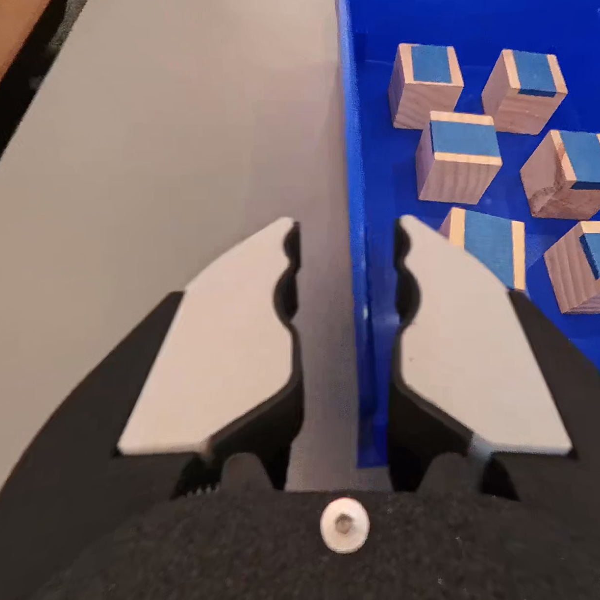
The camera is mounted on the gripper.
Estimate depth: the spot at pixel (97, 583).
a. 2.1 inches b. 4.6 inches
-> a.
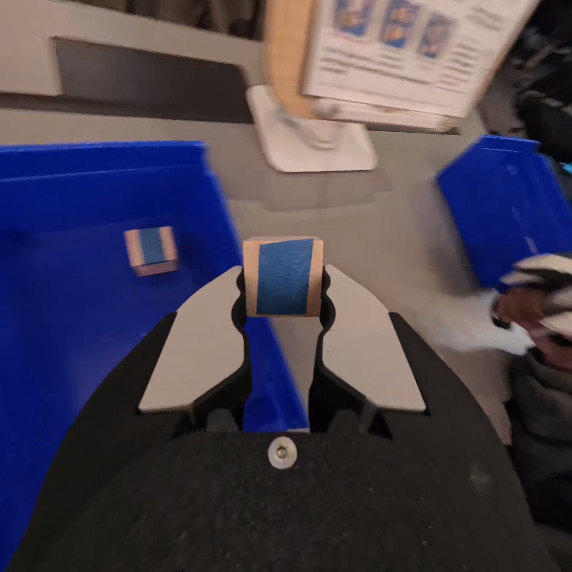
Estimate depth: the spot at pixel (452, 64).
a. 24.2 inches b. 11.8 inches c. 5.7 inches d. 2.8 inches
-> b.
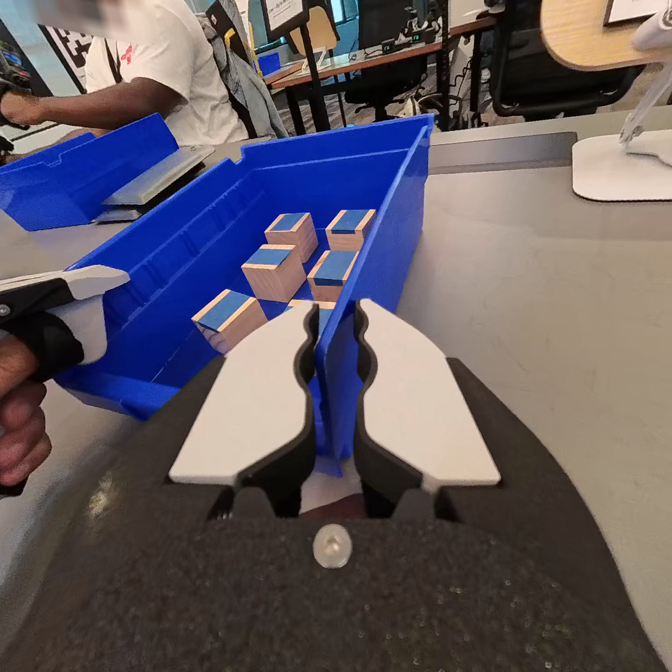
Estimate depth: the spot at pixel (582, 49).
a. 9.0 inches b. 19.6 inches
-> a.
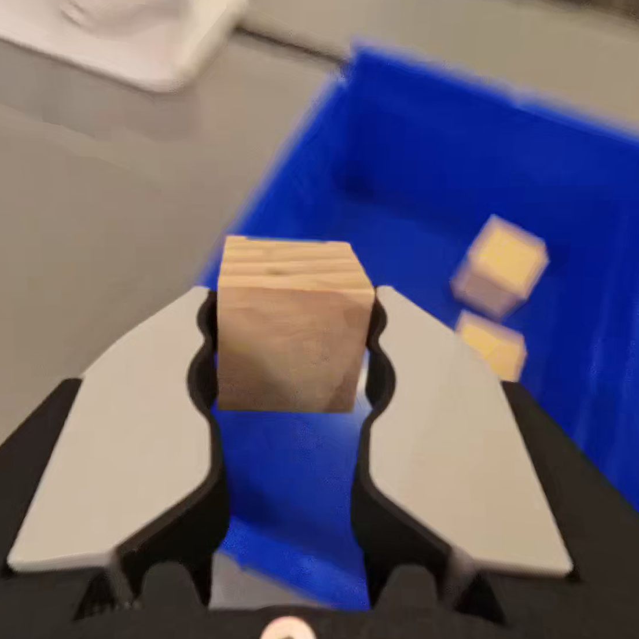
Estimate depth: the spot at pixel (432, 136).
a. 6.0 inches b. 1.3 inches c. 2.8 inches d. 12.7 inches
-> d.
